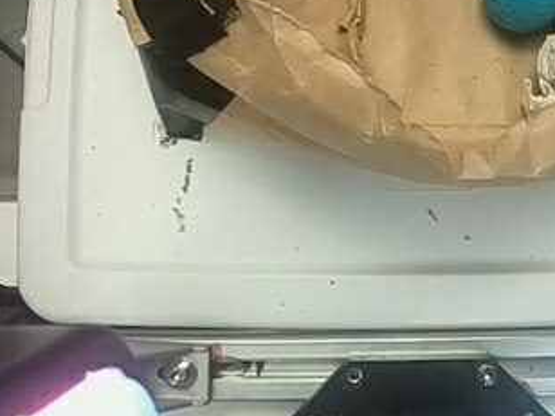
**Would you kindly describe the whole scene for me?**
A white plastic surface with rounded corners and a raised rim fills much of the view, with crumpled brown paper, some black material and part of a blue object towards the top. There are small dark marks and specks on the white surface. A metal rail with screws and a black plate runs along the bottom, and a bright pinkish-white glow shows at the lower left.

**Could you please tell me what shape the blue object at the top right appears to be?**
Rounded, like a ball

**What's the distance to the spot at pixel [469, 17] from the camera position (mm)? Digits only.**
275

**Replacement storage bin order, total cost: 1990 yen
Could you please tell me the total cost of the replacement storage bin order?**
The total cost of the order is 1990 yen.

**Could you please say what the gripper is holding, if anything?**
Nothing that can be seen

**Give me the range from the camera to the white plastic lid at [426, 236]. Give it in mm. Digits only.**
276

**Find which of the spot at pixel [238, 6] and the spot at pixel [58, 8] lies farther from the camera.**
spot at pixel [58, 8]

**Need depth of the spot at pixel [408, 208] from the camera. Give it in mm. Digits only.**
277

